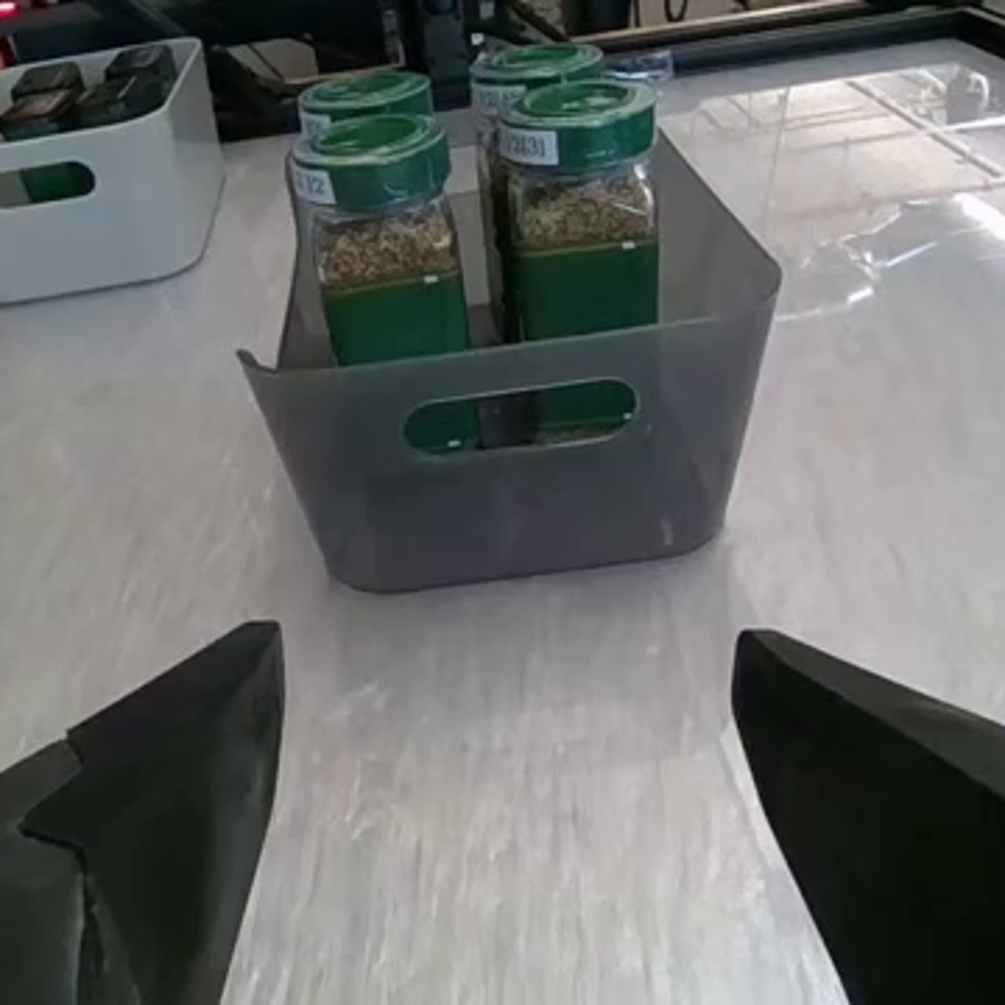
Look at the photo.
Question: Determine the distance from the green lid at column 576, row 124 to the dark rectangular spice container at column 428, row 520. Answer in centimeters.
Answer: ~11.7 centimeters

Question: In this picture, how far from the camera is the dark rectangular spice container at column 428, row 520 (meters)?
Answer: ~0.254 meters

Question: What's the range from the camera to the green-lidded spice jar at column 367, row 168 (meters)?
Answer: ~0.247 meters

